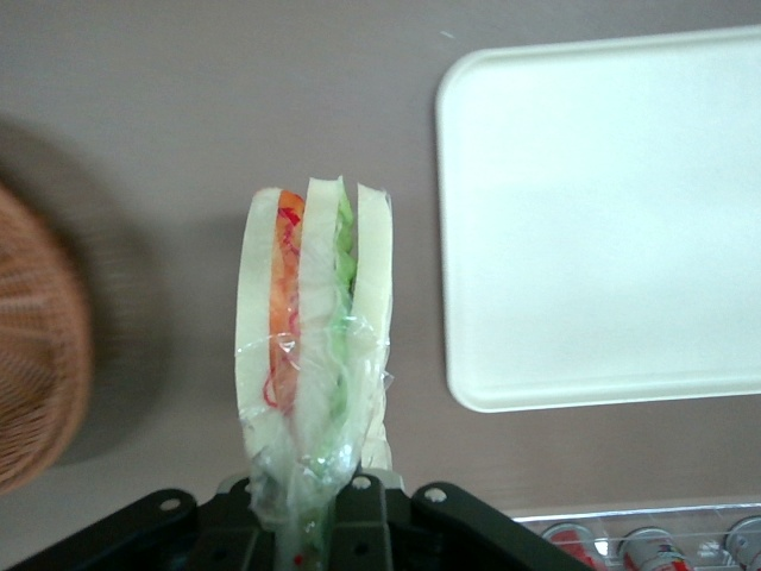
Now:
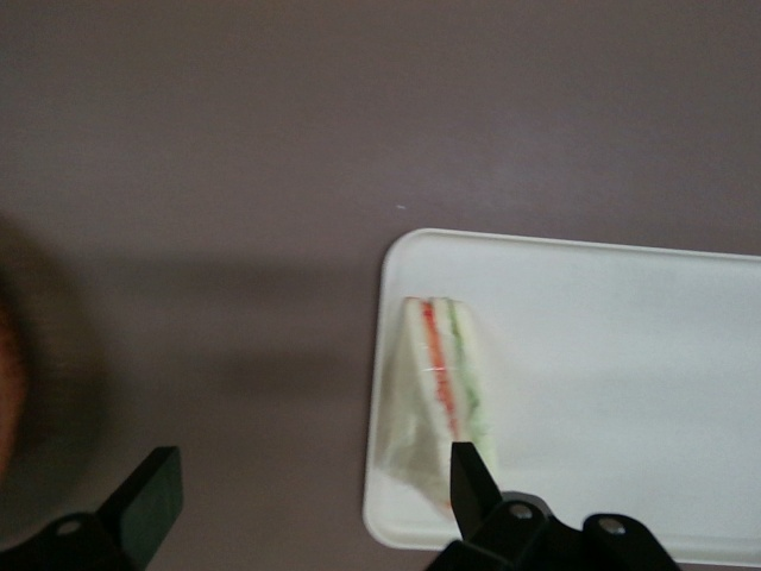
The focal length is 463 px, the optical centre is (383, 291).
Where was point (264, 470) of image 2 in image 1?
hidden
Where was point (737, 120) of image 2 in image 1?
out of view
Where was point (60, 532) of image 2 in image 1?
on the gripper
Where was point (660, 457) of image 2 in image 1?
out of view
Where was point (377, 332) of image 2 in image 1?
[442, 184]
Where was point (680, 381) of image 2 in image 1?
out of view
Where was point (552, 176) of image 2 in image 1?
out of view
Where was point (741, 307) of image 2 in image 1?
out of view
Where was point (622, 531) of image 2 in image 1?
on the gripper
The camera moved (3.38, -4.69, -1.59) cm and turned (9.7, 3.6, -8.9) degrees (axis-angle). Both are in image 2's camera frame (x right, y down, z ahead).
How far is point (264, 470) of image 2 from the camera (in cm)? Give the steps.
In image 1: hidden, so can't triangulate
Estimated depth ~ 37.8 cm
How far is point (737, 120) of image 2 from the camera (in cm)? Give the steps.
In image 1: out of view, so can't triangulate
Estimated depth ~ 34.8 cm
